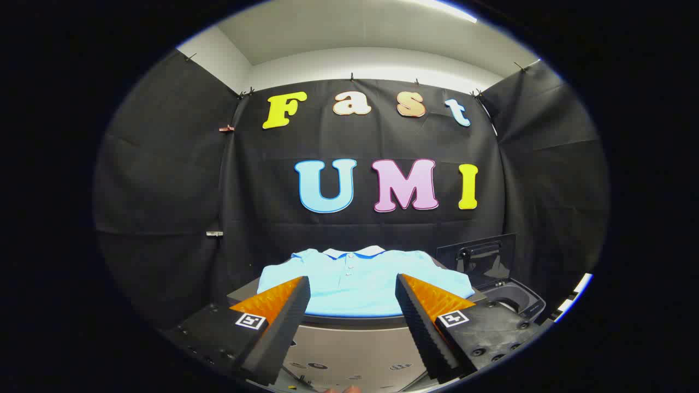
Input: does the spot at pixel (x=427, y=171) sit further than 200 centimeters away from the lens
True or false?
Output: false
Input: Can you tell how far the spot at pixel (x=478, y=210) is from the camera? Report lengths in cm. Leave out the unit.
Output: 90.0
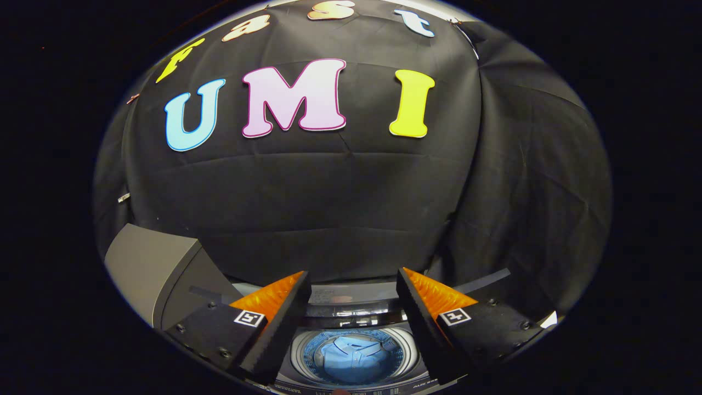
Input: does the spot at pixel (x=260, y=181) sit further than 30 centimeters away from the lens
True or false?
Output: true
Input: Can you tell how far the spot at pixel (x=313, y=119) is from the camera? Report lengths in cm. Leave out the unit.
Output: 49.7
